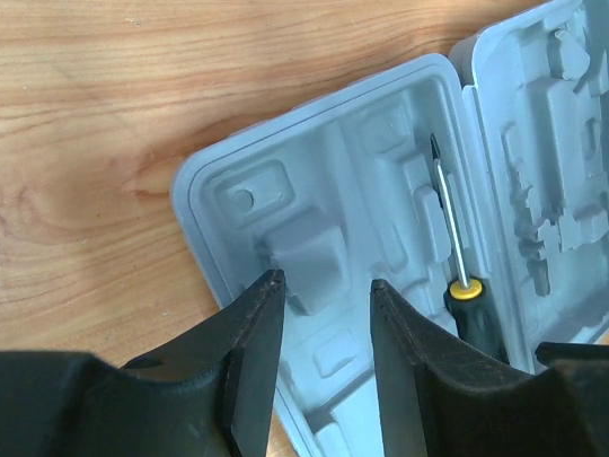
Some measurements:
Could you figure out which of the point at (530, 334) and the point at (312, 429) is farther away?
point at (530, 334)
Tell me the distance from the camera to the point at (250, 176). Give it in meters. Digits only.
0.149
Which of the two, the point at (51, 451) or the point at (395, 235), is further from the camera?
point at (395, 235)
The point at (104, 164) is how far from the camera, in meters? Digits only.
0.137
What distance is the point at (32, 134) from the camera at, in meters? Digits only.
0.127
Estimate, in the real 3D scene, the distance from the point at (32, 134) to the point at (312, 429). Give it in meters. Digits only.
0.142
